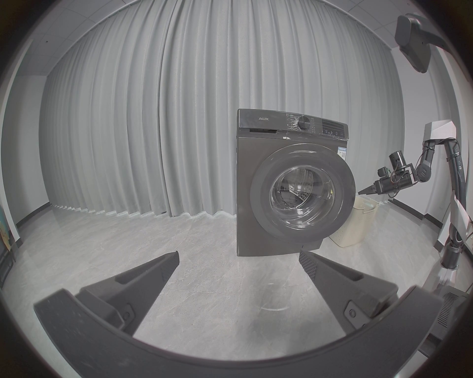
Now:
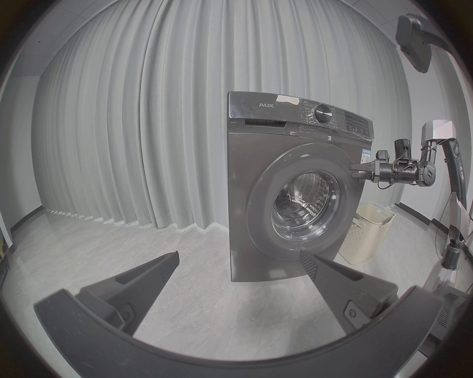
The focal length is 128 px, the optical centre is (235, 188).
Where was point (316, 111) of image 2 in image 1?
[299, 121]
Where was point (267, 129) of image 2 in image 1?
[264, 135]
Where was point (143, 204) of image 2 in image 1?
[158, 196]
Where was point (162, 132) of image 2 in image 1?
[178, 134]
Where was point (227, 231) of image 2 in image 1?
[232, 218]
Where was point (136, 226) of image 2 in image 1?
[150, 216]
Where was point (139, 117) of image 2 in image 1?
[158, 120]
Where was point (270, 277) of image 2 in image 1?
[269, 253]
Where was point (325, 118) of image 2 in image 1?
[305, 126]
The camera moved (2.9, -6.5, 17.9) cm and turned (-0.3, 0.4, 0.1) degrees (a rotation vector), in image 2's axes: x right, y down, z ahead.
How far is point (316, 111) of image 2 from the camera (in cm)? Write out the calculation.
In image 1: (299, 121)
Lens distortion: too large to triangulate
Estimated depth ≈ 31.0 cm
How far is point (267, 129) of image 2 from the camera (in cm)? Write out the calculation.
In image 1: (264, 135)
Lens distortion: too large to triangulate
Estimated depth ≈ 34.3 cm
